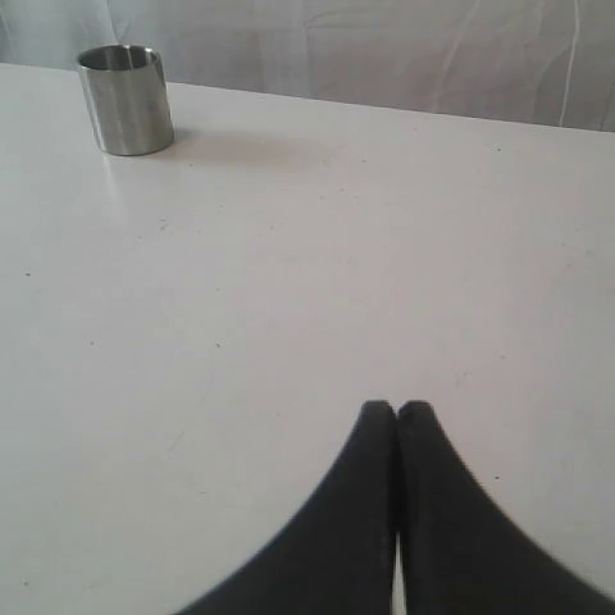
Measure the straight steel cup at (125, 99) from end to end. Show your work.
True size: about 11.0 cm
Edges: (116, 45), (136, 156)
Size in the image = sqrt((136 - 116)^2 + (156 - 45)^2) = 113 px
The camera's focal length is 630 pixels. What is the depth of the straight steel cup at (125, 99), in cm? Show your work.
Distance from the camera = focal length * true size / size in the image = 630 * 11.0 / 113 = 61.3 cm
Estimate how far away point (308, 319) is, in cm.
41.5
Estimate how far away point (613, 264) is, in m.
0.497
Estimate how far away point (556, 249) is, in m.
0.512
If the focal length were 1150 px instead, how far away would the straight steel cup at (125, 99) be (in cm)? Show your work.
Distance from the camera = focal length * true size / size in the image = 1150 * 11.0 / 113 = 111.9 cm
